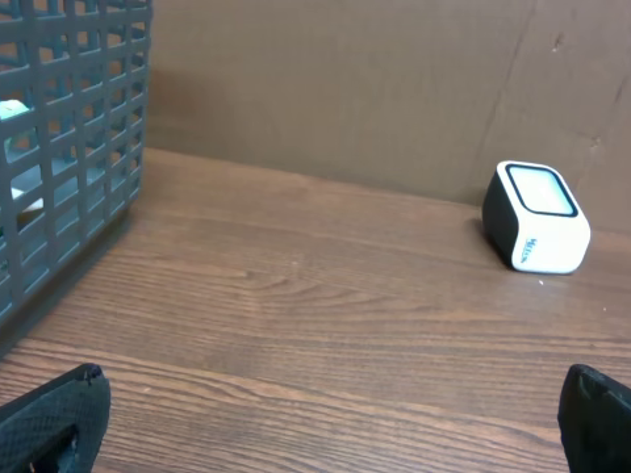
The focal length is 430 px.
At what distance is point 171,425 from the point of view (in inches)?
10.36

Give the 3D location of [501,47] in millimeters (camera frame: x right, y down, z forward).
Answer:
(230, -233, 518)

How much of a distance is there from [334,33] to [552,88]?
0.287 m

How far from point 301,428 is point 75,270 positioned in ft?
0.778

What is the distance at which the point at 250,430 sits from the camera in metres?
0.267

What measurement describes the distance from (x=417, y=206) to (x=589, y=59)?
275 mm

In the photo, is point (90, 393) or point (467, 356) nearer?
point (90, 393)

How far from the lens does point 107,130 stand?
32.4cm

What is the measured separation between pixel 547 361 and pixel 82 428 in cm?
36.9

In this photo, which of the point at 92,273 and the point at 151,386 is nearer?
the point at 151,386

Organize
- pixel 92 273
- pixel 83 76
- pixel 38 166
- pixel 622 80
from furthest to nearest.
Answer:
1. pixel 622 80
2. pixel 92 273
3. pixel 83 76
4. pixel 38 166

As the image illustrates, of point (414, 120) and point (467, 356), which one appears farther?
point (414, 120)

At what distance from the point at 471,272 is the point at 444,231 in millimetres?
84

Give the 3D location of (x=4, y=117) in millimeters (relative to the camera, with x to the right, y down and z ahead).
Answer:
(-169, -65, 236)

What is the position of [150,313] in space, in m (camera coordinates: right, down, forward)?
(-0.131, 0.061, 0.342)

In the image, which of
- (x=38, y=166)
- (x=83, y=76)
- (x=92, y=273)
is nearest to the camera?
(x=38, y=166)

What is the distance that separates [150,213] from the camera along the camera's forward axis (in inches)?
18.48

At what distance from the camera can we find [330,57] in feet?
1.808

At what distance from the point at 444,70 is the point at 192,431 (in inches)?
19.50

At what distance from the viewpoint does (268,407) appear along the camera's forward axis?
28.2 centimetres

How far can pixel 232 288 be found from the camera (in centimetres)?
38.1

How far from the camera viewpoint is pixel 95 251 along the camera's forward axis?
0.397m

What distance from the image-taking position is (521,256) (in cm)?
46.4
